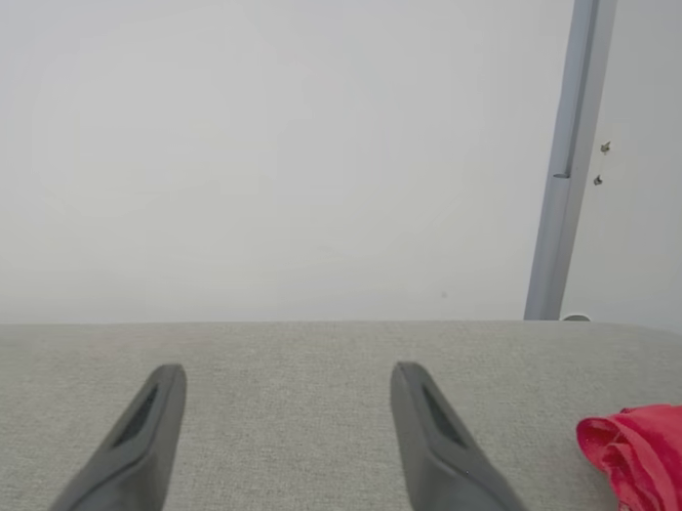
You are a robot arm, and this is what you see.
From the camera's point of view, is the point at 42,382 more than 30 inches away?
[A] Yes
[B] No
[B] No
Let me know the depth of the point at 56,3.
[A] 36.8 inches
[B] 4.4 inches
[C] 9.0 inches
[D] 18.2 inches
[D] 18.2 inches
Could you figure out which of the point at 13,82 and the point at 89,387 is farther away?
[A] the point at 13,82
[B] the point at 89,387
[A] the point at 13,82
